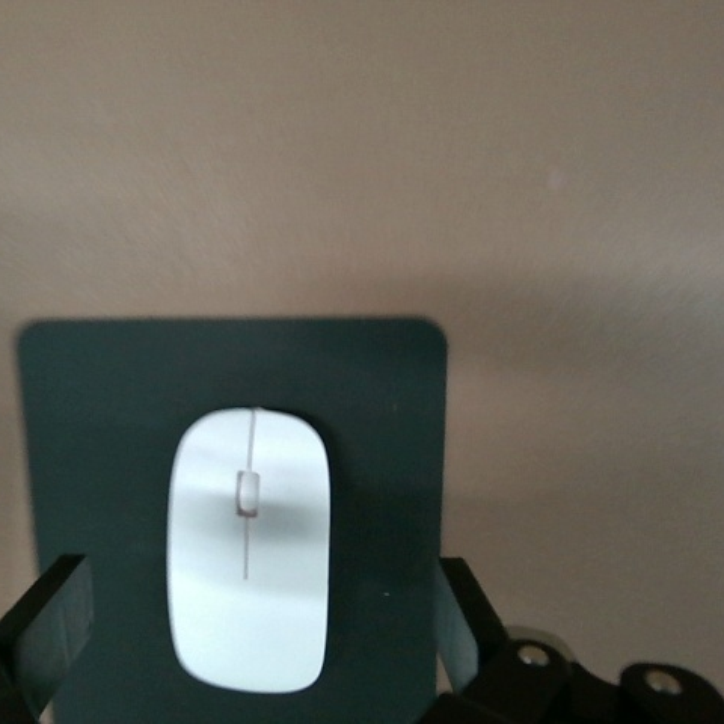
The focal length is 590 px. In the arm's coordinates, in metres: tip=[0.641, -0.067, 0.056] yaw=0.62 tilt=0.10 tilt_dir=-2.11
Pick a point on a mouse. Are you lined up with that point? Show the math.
Mouse: pixel (249, 509)
Going straight down, the gripper lands at: (282, 523)
Error right in the picture ≈ -0.012 m
Error up in the picture ≈ 0.005 m
Picture right, in the arm's axes = (cos(yaw), sin(yaw)) = (cos(0.62), sin(0.62)) = (0.814, 0.581)
Picture up, in the arm's axes = (-sin(yaw), cos(yaw)) = (-0.581, 0.814)
Move = error right * picture right + error up * picture up = -0.012 * (0.814, 0.581) + 0.005 * (-0.581, 0.814) = (-0.013, -0.003) m
Goal = tip + move = (0.641, -0.067) + (-0.013, -0.003) = (0.628, -0.070) m
Distance to move = sqrt((-0.013)^2 + (-0.003)^2) = 0.013 m
Lined up (within 0.02 m)? 0.013 < 0.02, so yes
